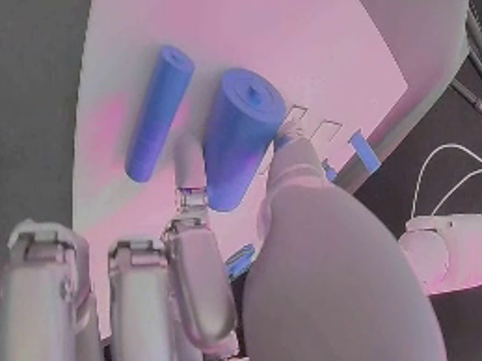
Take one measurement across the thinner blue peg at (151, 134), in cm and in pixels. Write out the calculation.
Real size ≈ 4.9 cm
Edges: (136, 181), (180, 50)
Apparent size = √((180 − 136)² + (181 − 50)²) = 138 px
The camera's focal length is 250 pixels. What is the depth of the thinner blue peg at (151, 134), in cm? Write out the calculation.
Depth = focal length × real size ÷ apparent size = 250 × 4.9 ÷ 138 = 8.9 cm
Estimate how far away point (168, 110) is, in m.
0.089
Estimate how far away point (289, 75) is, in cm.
14.0
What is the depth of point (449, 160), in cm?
58.9
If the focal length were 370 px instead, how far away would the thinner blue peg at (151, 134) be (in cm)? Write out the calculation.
Depth = focal length × real size ÷ apparent size = 370 × 4.9 ÷ 138 = 13.1 cm
